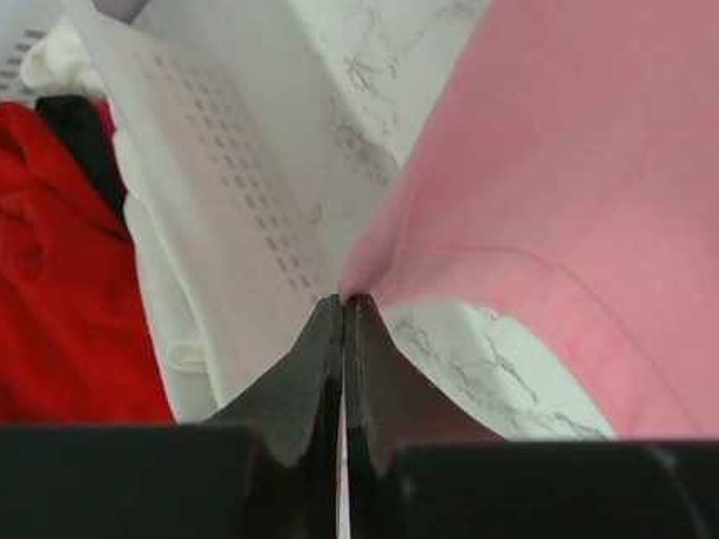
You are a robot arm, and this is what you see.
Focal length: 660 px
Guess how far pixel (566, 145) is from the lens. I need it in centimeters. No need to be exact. I'd say 23 cm.
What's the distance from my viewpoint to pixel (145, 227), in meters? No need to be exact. It's 0.23 m away.
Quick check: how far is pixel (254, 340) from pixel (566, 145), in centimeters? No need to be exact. 13 cm or so.
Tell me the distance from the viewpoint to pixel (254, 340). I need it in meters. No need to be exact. Roughly 0.23 m.
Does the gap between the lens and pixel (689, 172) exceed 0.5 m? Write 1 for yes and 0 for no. 0
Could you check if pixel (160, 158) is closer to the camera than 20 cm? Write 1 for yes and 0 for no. 0
